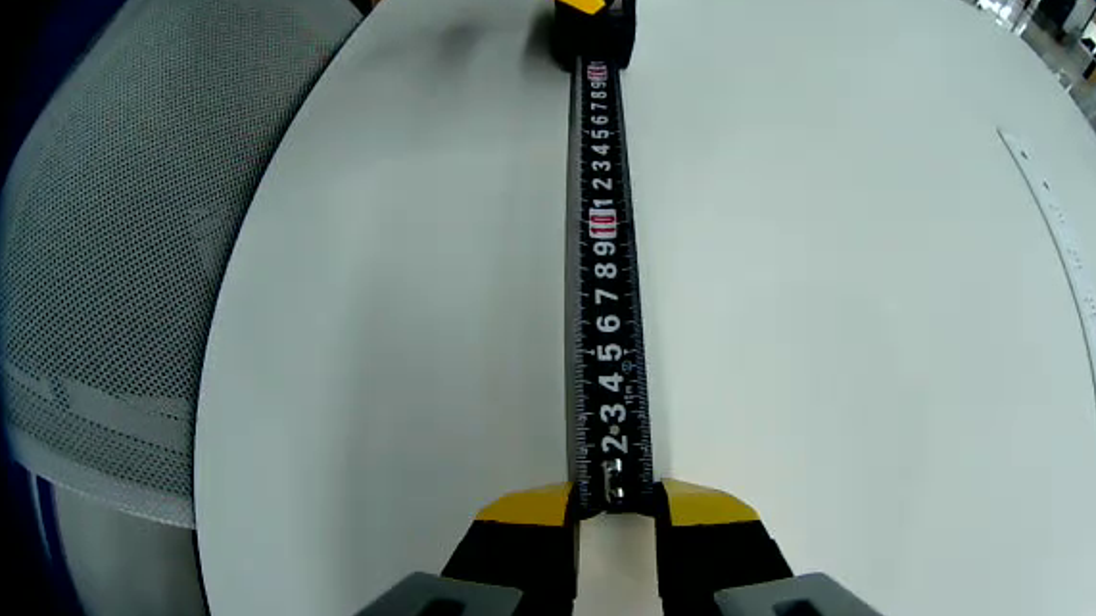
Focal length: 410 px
### Let's figure out how wide the black tape measure at 611,417 is. Report lengths in cm. Digits only.
2.2

### How far is the black tape measure at 611,417 from where the picture was taken (cm)? Digits only.
11.6

